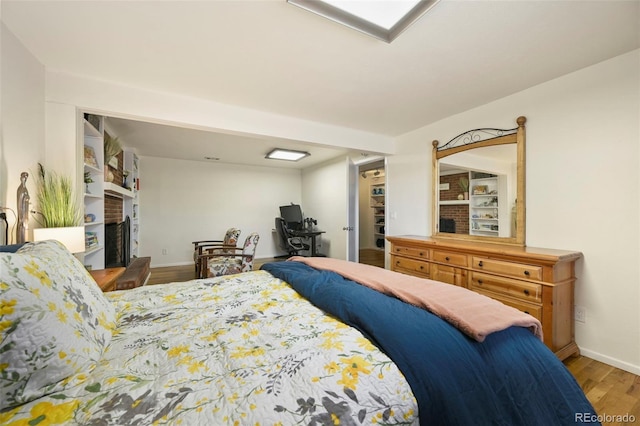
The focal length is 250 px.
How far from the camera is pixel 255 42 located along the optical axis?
176 cm

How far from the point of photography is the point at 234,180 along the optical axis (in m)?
6.08

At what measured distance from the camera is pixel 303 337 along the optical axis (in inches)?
39.5

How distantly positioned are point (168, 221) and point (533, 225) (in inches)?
240

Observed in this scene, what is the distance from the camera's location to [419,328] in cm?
96

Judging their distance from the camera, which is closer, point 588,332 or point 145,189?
point 588,332

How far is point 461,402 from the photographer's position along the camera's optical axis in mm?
790

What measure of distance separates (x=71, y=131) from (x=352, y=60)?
7.90 feet

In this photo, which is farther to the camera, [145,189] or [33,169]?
[145,189]

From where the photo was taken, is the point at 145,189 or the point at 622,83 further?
the point at 145,189

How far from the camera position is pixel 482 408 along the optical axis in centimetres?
81

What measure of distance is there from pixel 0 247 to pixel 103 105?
1.71m

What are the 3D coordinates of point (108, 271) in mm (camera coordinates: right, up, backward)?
(-1874, -518, -2256)

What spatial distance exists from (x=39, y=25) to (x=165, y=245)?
452 centimetres

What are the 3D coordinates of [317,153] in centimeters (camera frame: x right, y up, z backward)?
(-5, 117, -500)

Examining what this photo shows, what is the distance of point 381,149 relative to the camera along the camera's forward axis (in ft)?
12.8

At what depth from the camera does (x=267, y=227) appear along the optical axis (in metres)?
6.48

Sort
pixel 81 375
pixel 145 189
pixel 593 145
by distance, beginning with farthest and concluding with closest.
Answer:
pixel 145 189, pixel 593 145, pixel 81 375

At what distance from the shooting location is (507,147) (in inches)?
104

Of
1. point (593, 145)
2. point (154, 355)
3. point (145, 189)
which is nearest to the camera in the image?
point (154, 355)

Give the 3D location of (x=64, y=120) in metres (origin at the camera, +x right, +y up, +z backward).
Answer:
(-2.14, 0.78, -2.14)

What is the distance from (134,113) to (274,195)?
4.27 m

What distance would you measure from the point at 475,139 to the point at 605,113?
1.02m
